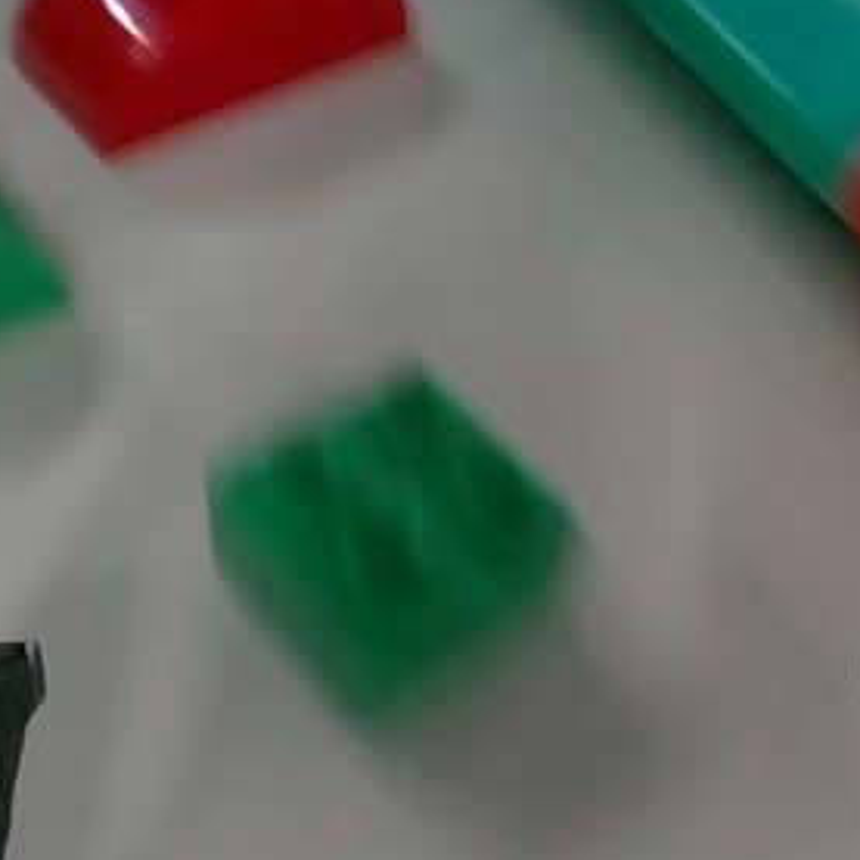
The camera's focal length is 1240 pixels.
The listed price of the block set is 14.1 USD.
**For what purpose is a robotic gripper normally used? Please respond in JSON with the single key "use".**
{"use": "grasping and holding objects"}

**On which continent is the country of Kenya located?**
Kenya is located on the continent of Africa.

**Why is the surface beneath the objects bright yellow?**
The surface is not bright yellow; it is a plain greyish colour.

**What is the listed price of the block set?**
14.1 USD

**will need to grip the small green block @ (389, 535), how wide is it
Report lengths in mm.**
35 mm

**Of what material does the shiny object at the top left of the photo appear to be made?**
It appears to be made of smooth, glossy plastic.

